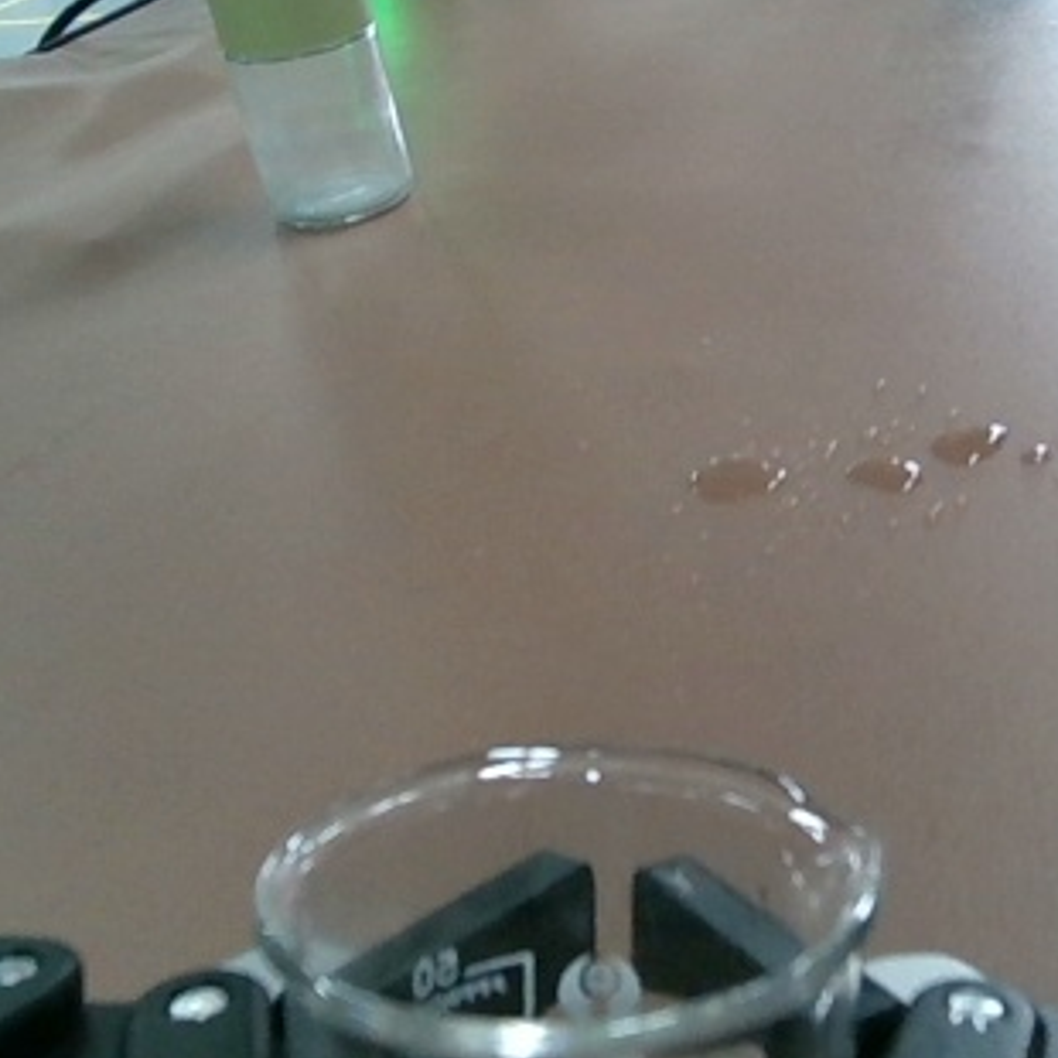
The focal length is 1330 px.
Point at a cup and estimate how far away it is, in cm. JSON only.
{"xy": [564, 967], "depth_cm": 13.1}
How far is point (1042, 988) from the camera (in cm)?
25.6
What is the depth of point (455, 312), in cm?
53.7
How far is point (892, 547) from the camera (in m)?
0.377
